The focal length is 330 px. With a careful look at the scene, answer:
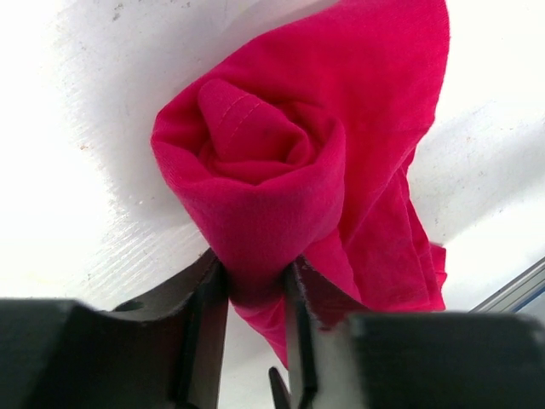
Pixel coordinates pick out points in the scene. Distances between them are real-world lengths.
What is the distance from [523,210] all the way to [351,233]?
0.195 metres

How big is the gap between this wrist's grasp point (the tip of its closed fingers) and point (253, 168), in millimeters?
43

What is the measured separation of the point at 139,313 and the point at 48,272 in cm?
11.0

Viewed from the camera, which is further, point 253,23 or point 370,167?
point 370,167

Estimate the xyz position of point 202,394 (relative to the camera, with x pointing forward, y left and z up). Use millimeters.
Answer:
(84, 17, -48)

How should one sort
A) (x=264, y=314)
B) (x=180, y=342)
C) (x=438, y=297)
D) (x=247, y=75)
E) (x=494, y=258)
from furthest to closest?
1. (x=494, y=258)
2. (x=438, y=297)
3. (x=264, y=314)
4. (x=247, y=75)
5. (x=180, y=342)

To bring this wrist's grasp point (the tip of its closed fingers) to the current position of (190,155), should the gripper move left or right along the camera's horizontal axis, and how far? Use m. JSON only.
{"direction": "left", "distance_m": 0.023}

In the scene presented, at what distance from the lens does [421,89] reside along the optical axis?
0.488 ft

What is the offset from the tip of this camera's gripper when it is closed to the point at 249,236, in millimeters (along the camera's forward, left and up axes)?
(-39, 1, 8)

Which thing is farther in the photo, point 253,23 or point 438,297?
point 438,297

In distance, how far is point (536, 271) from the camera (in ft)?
1.226

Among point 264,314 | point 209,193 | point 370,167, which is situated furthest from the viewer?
point 370,167

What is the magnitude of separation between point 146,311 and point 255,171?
6.5 cm

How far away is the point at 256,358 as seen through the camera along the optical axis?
24.8 cm

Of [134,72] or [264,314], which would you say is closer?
[134,72]

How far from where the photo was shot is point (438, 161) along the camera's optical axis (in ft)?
0.695

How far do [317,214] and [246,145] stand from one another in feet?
0.118

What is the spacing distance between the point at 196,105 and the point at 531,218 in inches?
12.85

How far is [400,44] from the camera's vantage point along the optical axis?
13.6cm

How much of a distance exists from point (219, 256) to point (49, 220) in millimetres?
77

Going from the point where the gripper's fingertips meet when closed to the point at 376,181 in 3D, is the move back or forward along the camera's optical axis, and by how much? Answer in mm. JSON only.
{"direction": "forward", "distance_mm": 26}

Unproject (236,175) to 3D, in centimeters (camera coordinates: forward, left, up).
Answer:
(12.0, 1.3, 1.1)

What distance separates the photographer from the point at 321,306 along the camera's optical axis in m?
0.077

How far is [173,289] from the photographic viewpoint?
8.8cm

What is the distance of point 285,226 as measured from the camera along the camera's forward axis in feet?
0.367

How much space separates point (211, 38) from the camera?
123 mm

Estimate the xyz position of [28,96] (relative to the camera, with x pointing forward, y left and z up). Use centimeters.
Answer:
(11.1, 8.2, 3.7)
